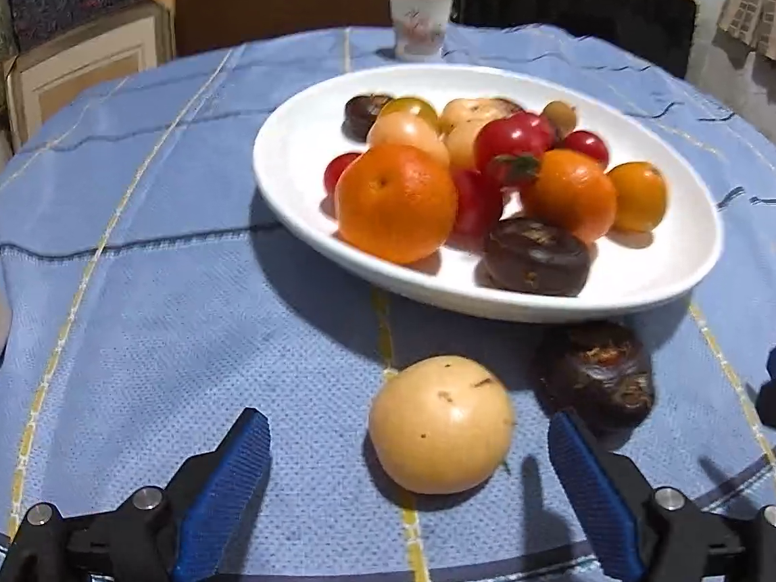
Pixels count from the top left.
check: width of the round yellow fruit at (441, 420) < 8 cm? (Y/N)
Y

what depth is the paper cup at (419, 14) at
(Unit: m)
0.359 m from the camera.

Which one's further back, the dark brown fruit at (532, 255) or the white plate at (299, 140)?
The white plate is further away.

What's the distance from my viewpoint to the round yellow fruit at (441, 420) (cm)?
I'd estimate 10.5 cm.

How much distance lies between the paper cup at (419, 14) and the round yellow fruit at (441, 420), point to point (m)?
Somewhere around 0.422 m.

